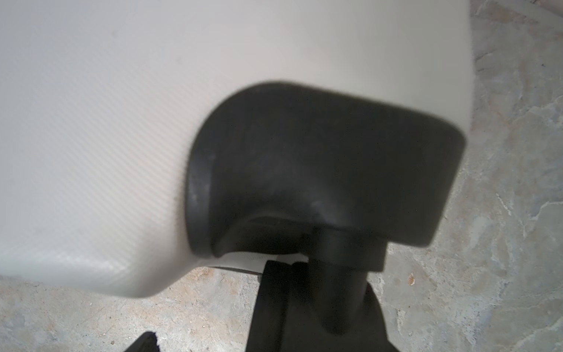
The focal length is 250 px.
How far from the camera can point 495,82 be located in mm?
314

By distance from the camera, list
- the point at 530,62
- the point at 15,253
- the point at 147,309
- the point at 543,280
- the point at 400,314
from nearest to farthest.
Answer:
1. the point at 15,253
2. the point at 147,309
3. the point at 400,314
4. the point at 543,280
5. the point at 530,62

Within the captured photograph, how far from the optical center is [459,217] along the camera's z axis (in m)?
0.29

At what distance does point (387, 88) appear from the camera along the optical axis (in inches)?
2.34

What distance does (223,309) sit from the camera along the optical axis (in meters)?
0.25

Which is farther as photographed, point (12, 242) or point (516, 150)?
point (516, 150)

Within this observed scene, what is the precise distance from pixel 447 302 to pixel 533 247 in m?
0.11

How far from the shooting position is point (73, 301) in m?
0.24

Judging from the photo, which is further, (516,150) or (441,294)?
(516,150)

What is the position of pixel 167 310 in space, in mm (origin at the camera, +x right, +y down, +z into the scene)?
(-123, 135, 245)

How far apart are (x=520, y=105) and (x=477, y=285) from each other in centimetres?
19.1

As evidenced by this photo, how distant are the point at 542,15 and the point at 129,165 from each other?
0.45 m

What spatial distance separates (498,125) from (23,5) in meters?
0.39

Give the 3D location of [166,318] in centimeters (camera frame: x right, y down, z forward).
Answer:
(-12.4, 14.4, 24.4)

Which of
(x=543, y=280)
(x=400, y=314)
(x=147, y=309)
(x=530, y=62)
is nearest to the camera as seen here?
(x=147, y=309)

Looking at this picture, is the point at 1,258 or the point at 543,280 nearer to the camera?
the point at 1,258

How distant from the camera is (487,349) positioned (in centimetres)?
27.7

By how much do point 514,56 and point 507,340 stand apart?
0.29m

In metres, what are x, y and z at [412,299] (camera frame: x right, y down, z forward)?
(0.140, 0.127, 0.275)

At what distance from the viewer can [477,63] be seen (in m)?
0.32

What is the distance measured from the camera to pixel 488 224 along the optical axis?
294 millimetres

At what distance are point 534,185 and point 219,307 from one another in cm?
36.4

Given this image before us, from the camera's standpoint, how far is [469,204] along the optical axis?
0.29 meters
